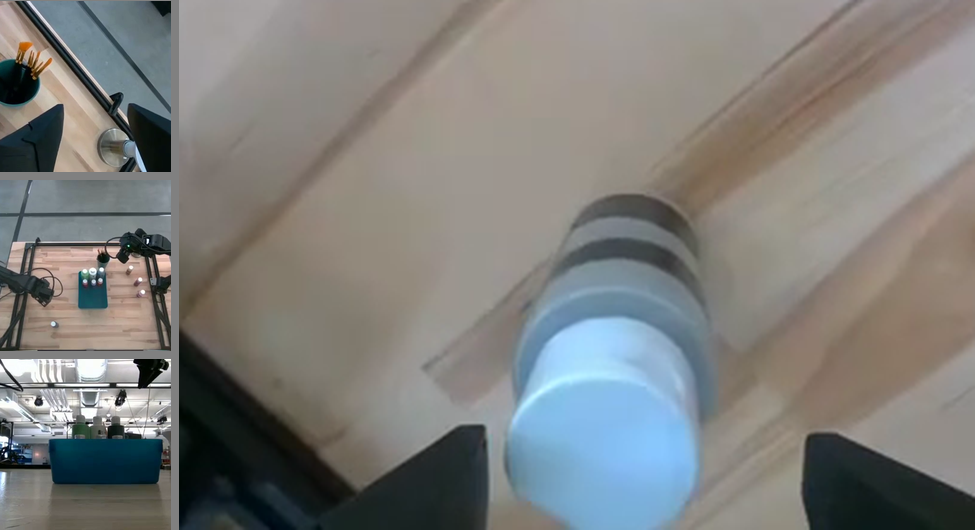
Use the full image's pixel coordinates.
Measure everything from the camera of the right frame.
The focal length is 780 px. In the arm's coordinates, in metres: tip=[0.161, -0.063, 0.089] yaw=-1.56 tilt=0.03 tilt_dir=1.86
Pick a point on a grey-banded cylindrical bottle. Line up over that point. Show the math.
Grey-banded cylindrical bottle: at (614, 370)
Spot straight below the gripper: (648, 461)
Offset right in the image ≈ -0.005 m
Offset up in the image ≈ 0.015 m
Image right, in the arm's axes = (cos(yaw), sin(yaw)) = (cos(-1.56), sin(-1.56)) = (0.011, -1.000)
Image up, in the arm's axes = (-sin(yaw), cos(yaw)) = (1.000, 0.011)
Move = offset right * image right + offset up * image up = -0.005 * (0.011, -1.000) + 0.015 * (1.000, 0.011) = (0.015, 0.005) m
Target = tip + move = (0.161, -0.063) + (0.015, 0.005) = (0.176, -0.058) m
Length of the move = sqrt(0.015^2 + 0.005^2) = 0.016 m
Already lined up (within 0.02 m)? 0.016 < 0.02, so yes
